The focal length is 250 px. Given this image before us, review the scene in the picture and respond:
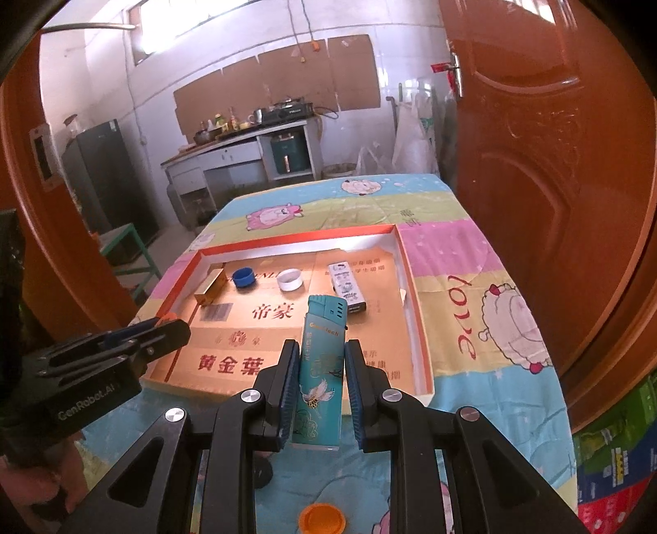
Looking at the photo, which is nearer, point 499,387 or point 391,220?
point 499,387

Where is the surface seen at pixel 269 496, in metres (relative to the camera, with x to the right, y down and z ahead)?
(-0.041, 0.160, 0.134)

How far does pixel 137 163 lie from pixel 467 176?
2986 mm

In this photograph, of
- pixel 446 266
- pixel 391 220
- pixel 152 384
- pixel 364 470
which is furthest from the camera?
pixel 391 220

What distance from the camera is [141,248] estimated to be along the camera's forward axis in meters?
1.337

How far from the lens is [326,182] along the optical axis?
1.918ft

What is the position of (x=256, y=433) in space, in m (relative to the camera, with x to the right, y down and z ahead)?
(-0.021, 0.046, 0.065)

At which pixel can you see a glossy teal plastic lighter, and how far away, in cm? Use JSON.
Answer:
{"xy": [321, 370], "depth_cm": 11.3}

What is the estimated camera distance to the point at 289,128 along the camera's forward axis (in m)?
1.439

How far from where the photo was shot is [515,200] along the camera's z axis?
1.706 ft

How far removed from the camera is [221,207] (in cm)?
186.2

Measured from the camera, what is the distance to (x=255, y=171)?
1.844 metres

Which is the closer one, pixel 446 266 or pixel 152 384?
pixel 152 384

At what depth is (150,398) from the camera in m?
0.209

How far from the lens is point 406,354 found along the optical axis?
0.690 ft

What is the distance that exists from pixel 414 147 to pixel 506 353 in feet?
4.312

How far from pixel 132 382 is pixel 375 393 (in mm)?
107

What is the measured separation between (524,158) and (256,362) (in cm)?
70.6
